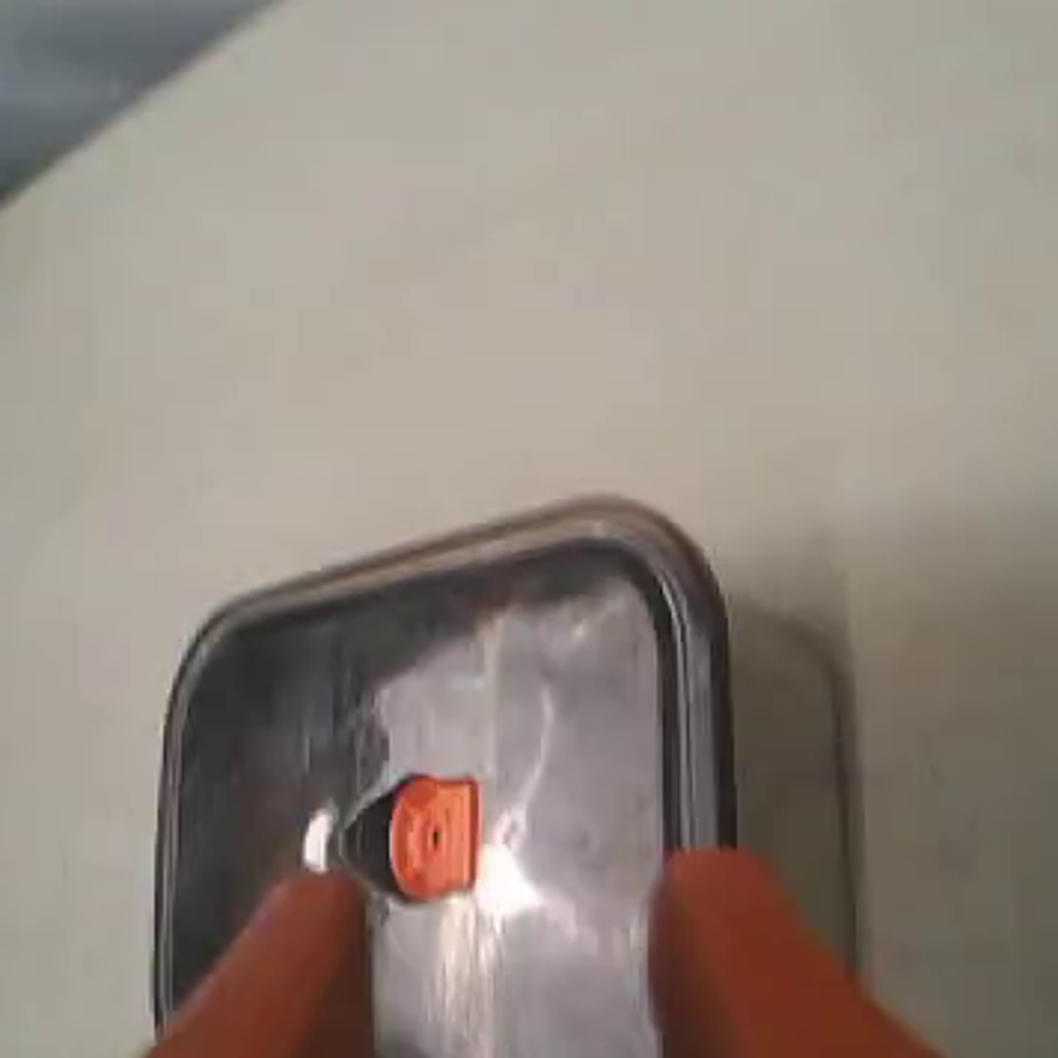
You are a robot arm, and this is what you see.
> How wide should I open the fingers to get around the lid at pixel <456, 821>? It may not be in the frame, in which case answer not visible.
3.1 cm
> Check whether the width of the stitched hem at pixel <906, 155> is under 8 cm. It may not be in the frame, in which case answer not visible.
not visible
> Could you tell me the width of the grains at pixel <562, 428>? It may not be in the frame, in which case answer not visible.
not visible
